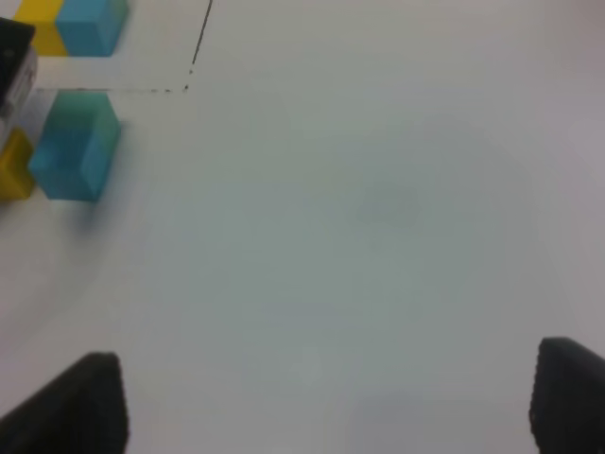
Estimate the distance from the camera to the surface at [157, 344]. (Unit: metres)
0.369 m

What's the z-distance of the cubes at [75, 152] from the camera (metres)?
0.423 m

